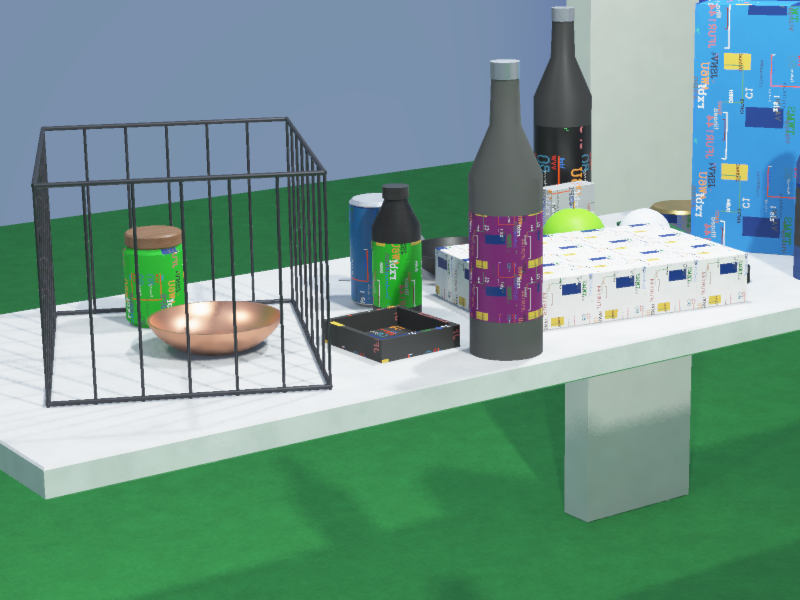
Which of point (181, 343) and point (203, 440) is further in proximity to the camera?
point (181, 343)

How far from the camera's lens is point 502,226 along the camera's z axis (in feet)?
6.167

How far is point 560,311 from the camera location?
2.030 meters

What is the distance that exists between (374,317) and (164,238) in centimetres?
24.5

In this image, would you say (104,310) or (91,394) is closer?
(91,394)

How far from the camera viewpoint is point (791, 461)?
3.976 meters

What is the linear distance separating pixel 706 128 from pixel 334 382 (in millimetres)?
746

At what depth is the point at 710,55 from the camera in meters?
2.341

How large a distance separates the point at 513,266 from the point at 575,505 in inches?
72.39

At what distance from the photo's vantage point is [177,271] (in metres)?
2.057

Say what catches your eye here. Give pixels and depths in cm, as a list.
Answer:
- bottle (563,109): 242.7 cm

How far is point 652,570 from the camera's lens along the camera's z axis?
134.11 inches

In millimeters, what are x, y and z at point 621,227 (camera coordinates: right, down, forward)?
(268, -88, 2267)

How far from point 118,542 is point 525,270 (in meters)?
1.885

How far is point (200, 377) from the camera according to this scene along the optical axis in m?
1.875

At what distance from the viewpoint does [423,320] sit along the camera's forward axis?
2.005 meters

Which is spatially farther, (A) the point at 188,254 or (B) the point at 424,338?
(A) the point at 188,254

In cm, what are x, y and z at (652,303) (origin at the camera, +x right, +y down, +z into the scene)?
(28.0, 0.4, 207.8)
